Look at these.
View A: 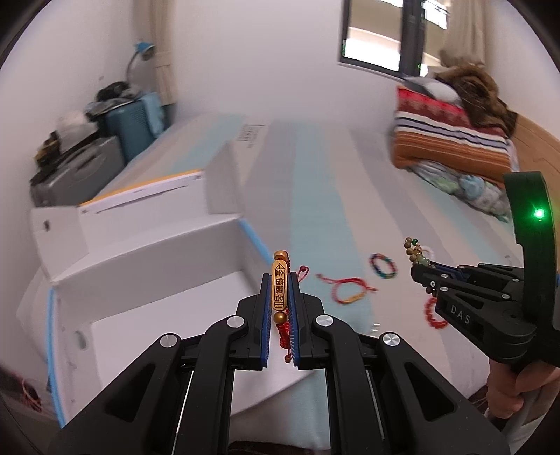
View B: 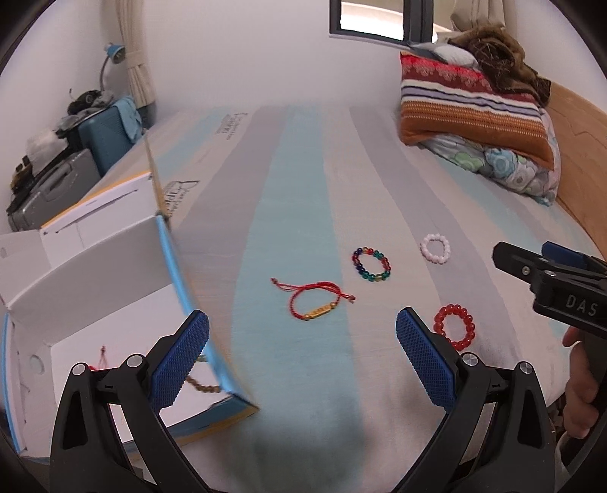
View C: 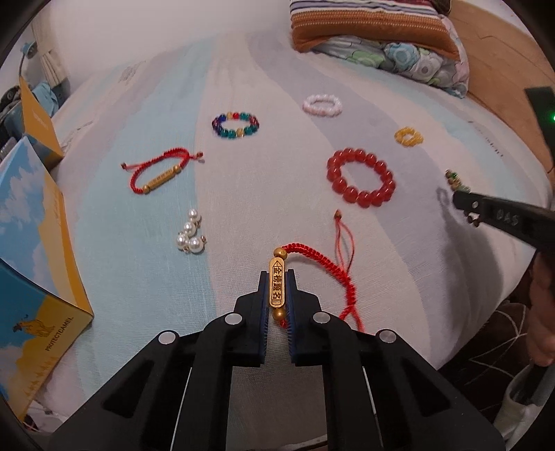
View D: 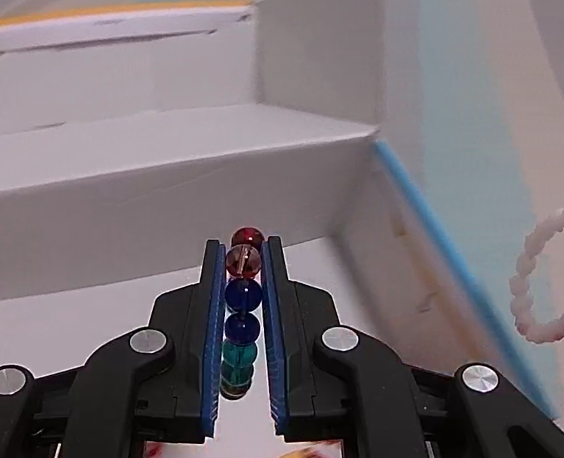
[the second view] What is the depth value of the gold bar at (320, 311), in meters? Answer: 0.288 m.
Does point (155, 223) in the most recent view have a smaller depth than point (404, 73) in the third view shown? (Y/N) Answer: Y.
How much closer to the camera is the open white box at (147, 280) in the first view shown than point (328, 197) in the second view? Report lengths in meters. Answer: 0.203 m.
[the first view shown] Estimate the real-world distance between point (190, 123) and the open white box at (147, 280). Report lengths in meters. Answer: 1.045 m.
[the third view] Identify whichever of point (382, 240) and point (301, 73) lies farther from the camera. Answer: Point (301, 73).
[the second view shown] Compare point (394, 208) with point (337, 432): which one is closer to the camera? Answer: Point (337, 432).
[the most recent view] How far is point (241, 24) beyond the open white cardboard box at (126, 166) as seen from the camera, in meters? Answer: 0.214 m.
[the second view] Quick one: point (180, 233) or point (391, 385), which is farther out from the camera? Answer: Point (180, 233).
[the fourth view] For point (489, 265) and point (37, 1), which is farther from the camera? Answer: Point (37, 1).
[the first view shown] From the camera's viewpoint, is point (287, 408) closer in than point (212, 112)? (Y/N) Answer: Y.
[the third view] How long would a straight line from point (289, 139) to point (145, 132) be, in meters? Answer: 0.219 m.
